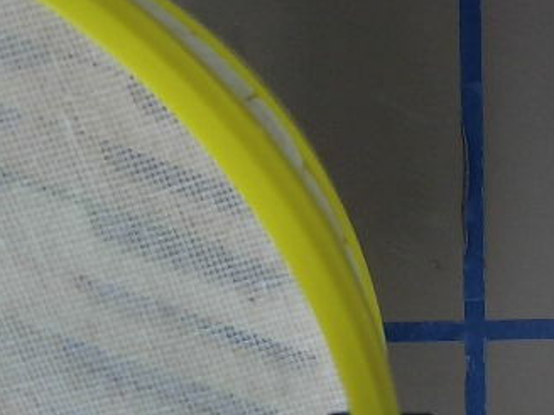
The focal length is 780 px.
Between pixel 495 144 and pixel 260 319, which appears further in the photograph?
pixel 495 144

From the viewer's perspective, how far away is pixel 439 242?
1.214ft

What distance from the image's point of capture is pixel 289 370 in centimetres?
17.1

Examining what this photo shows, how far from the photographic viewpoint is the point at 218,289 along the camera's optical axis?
17.3 cm

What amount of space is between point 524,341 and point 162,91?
0.296m

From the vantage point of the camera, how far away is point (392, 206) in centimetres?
37.0

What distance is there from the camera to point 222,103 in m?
0.126

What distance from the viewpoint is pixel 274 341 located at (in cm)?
17.1

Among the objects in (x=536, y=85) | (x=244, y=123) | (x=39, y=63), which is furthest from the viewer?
(x=536, y=85)

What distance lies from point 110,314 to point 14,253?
2.5 centimetres

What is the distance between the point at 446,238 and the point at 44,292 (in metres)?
0.234

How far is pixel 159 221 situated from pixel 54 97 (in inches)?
1.35

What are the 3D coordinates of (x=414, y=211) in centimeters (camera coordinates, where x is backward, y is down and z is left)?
(-36.9, 0.2, -6.6)

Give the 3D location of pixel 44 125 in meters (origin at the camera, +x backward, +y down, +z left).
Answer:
(-0.168, -0.017, 0.049)

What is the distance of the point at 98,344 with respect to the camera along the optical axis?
17.8 centimetres

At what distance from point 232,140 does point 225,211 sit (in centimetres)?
4.3

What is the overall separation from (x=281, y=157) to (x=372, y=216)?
24.6 centimetres

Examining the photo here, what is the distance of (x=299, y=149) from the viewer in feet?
0.469

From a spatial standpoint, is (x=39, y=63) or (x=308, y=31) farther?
(x=308, y=31)

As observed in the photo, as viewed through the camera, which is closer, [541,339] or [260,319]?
[260,319]

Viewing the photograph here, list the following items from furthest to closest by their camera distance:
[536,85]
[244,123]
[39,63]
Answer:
[536,85] > [39,63] > [244,123]

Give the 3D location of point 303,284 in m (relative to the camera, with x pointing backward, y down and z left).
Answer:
(-0.129, 0.013, -0.004)

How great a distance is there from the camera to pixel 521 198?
36.4 cm
